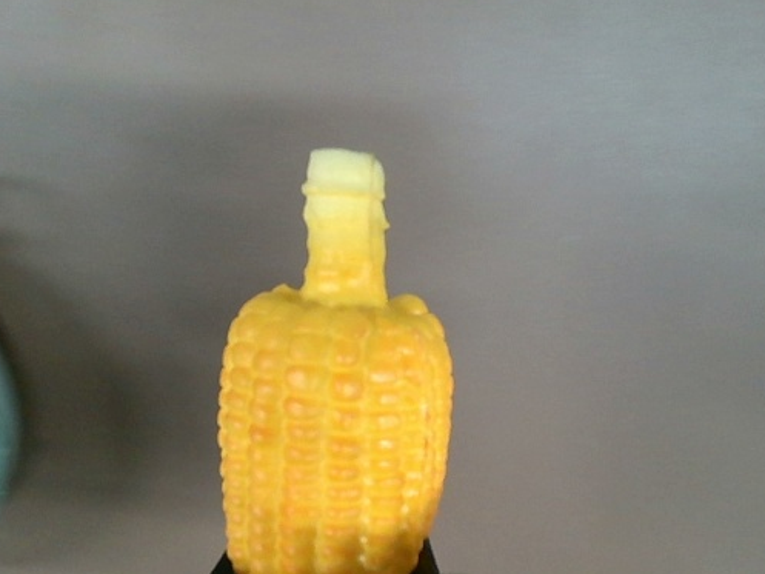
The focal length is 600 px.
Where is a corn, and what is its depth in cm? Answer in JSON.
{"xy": [336, 370], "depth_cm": 10.7}
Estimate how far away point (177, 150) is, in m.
0.329
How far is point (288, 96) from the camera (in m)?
0.313
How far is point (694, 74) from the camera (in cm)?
29.1
